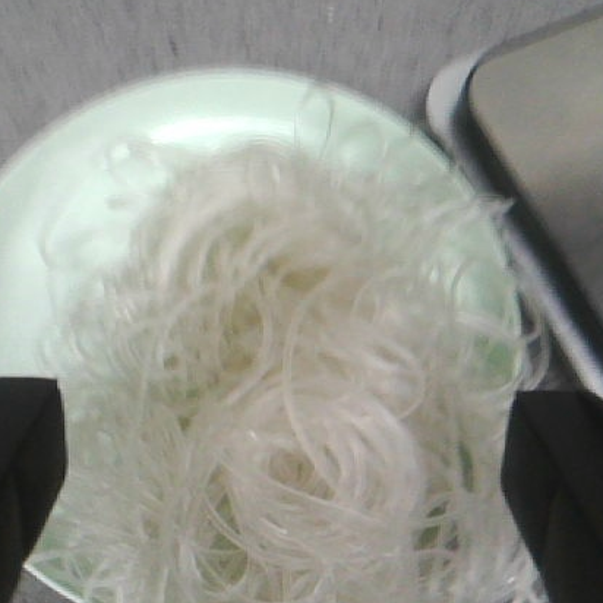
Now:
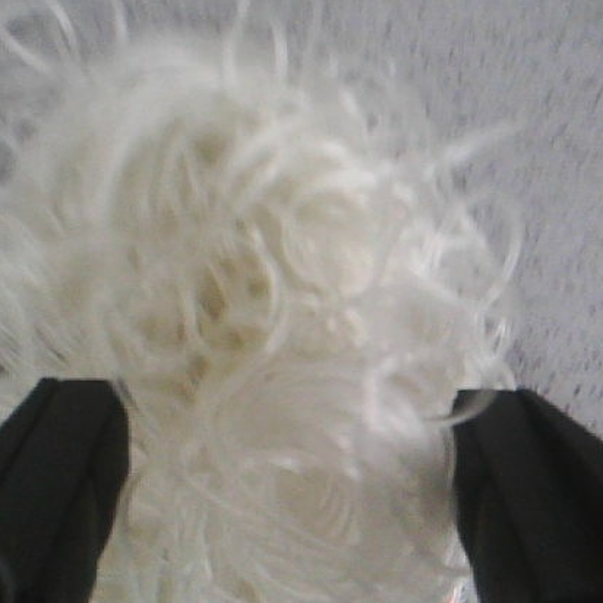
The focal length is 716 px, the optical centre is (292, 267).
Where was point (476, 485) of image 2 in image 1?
on the gripper
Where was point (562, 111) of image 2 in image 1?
out of view
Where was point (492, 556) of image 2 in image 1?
on the gripper
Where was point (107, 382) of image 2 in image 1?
on the gripper
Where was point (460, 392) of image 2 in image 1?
on the gripper
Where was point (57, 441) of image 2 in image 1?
on the gripper
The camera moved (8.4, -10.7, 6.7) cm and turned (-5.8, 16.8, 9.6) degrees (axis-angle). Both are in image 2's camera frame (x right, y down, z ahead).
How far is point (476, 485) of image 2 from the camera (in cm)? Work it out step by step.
In image 1: it moves with the camera, so can't triangulate
Estimated depth ~ 9.6 cm
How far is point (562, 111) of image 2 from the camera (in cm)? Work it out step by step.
In image 1: out of view, so can't triangulate
Estimated depth ~ 28.3 cm
